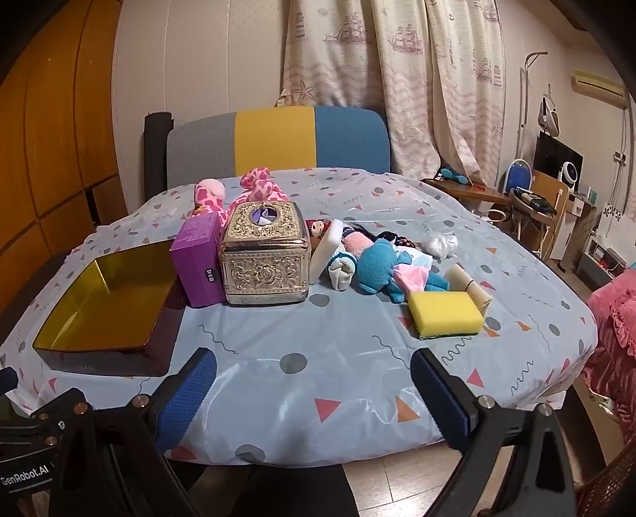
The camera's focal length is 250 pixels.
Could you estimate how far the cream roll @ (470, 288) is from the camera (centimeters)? 32.5 cm.
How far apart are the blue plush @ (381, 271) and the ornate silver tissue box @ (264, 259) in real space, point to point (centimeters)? 17.3 cm.
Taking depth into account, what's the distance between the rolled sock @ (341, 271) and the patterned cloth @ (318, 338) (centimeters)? 11.5 cm.
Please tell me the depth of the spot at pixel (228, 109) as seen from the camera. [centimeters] 107.9 cm.
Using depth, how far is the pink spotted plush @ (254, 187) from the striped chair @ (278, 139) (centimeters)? 73.6 cm.
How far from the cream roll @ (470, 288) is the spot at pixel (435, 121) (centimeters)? 122.6 cm.
